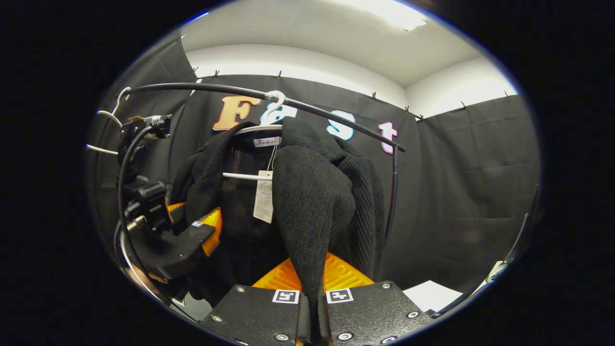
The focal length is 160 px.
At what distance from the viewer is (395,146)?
1.414 ft

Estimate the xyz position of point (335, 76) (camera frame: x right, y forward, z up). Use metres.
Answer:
(0.392, 1.813, 1.689)

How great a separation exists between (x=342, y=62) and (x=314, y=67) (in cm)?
62.7

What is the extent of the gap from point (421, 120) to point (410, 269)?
1599mm

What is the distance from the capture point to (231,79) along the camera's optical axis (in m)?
0.884

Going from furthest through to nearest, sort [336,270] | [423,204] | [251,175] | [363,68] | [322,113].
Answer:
[363,68], [423,204], [322,113], [251,175], [336,270]

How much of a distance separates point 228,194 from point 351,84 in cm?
240.9

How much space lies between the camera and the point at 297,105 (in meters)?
0.291

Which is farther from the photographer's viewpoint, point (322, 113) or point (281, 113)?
point (281, 113)

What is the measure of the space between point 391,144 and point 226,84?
123.1 centimetres

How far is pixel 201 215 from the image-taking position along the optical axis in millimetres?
189

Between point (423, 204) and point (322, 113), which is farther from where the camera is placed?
point (423, 204)

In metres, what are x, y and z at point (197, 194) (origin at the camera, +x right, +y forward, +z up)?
(-0.179, 0.199, -0.032)

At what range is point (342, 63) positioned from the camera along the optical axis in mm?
1867

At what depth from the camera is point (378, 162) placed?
3.312 ft

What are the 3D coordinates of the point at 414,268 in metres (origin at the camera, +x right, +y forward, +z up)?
(0.907, 0.846, -0.888)

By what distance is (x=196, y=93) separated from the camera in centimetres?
75.7

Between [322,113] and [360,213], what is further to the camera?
[322,113]

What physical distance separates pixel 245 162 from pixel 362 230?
0.229m

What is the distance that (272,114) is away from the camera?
3.017ft

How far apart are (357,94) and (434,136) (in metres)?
0.815

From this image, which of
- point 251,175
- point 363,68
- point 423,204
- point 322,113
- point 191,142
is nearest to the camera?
point 251,175

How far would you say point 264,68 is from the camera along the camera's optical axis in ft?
4.901
